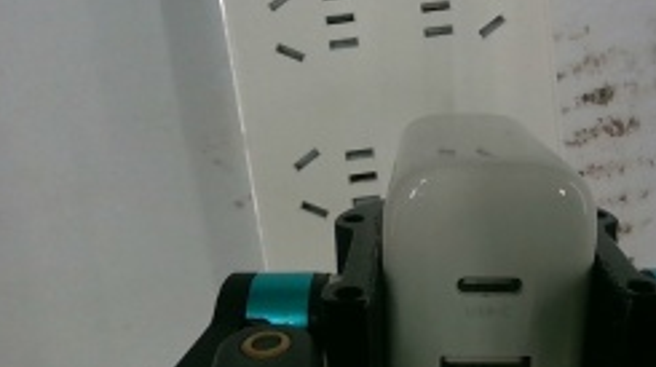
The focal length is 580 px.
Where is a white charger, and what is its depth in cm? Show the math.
Location: (483, 296)
Opposite edges: (389, 297), (587, 297)
Size in the image = 587 - 389 = 198 px
Real size: about 2.9 cm
Distance from the camera = focal length * real size / size in the image = 580 * 2.9 / 198 = 8.5 cm
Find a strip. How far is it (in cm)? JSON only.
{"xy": [378, 54], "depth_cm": 15.3}
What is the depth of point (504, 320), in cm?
8.5
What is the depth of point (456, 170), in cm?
8.0
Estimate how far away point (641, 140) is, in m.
0.188
